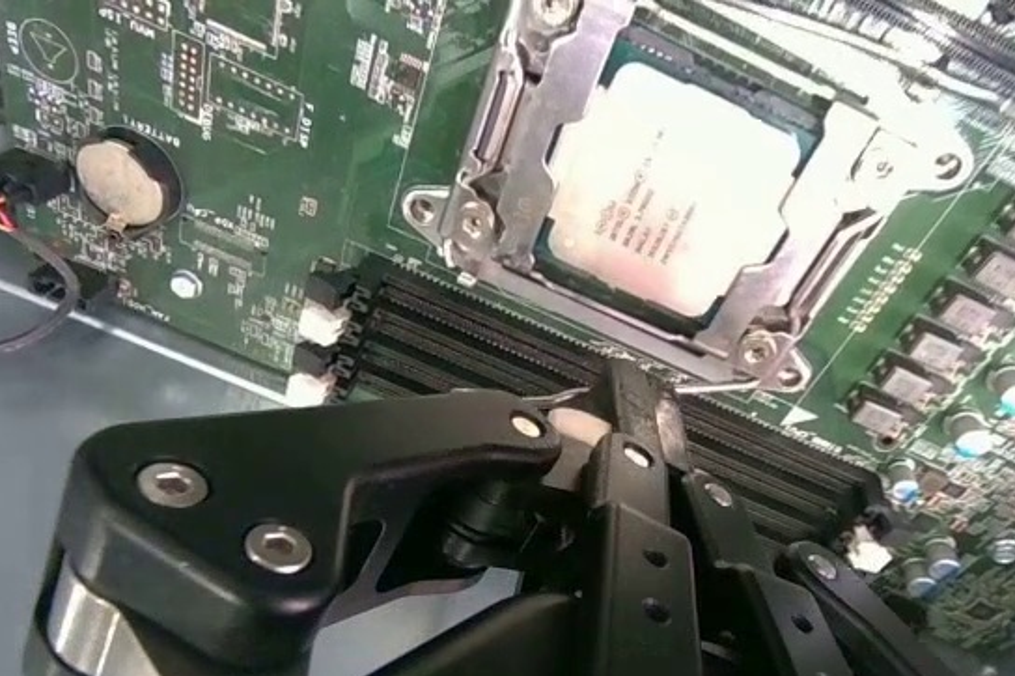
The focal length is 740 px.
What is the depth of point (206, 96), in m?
0.158
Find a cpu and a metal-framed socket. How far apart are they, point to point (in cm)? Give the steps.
Cpu: pixel (680, 187), depth ~ 14.8 cm
Metal-framed socket: pixel (474, 178), depth ~ 15.6 cm
Difference in the image plane ~ 4.3 cm
Depth difference = 15.6 - 14.8 = 0.8 cm
Distance = sqrt(difference in the image plane**2 + depth difference**2) = sqrt(4.3**2 + 0.8**2) = 4.4 cm
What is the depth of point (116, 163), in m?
0.164
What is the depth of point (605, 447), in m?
0.119
